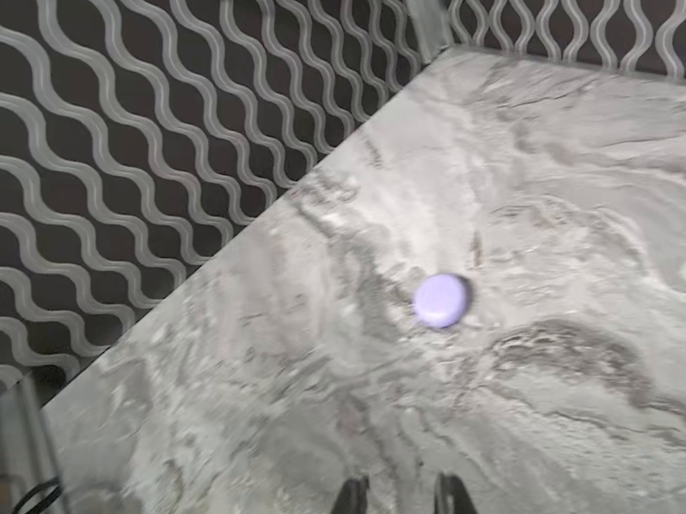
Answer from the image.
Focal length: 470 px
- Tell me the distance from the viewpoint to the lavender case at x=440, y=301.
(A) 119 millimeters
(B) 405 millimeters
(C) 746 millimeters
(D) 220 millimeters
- B
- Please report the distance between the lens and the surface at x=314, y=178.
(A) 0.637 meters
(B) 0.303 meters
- A
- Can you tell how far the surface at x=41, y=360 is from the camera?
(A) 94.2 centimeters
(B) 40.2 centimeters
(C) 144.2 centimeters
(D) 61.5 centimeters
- D
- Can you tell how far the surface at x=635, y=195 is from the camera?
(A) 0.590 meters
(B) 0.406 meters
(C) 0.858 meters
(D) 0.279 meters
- B
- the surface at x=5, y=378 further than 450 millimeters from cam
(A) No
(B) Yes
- B
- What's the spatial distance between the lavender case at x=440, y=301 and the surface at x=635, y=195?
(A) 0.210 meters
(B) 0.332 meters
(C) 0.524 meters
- A
